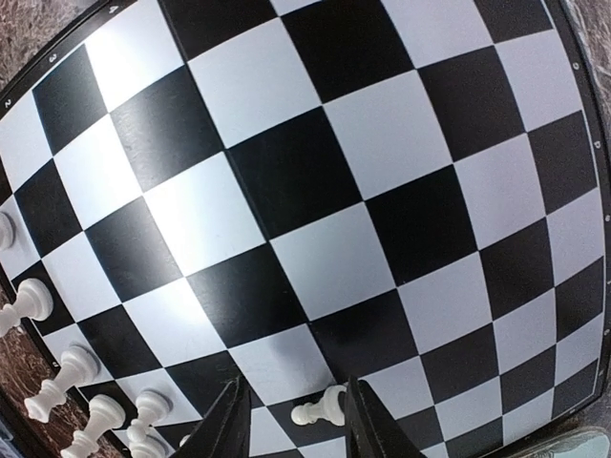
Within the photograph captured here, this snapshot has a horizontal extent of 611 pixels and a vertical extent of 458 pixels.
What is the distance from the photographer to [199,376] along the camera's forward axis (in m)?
0.118

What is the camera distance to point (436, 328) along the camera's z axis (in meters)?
0.108

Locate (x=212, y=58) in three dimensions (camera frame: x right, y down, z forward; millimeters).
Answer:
(-26, -53, 89)

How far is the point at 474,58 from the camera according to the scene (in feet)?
0.277

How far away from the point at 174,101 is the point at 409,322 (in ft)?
0.355

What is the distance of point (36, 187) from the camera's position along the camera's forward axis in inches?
4.02

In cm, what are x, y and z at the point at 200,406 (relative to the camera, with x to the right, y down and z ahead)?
(-4.2, 7.6, 12.3)

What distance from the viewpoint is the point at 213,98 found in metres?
0.092

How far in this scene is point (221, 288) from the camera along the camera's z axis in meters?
0.108

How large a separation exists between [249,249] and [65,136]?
82mm

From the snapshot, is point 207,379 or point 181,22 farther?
point 207,379

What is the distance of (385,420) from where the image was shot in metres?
0.069

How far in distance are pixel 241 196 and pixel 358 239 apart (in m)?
0.039

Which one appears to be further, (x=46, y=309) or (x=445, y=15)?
(x=46, y=309)

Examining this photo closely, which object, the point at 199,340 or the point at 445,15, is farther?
the point at 199,340

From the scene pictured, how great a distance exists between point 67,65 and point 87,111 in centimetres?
2.2

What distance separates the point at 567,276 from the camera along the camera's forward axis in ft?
0.331
